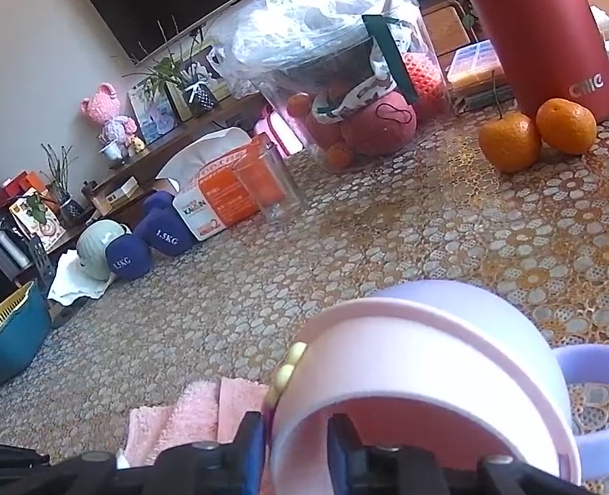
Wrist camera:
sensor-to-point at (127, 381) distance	44 cm
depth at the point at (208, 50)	198 cm
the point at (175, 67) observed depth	200 cm
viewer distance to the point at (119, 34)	193 cm
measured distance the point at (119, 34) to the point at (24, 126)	82 cm
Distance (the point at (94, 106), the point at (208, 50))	61 cm
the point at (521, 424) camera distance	11 cm
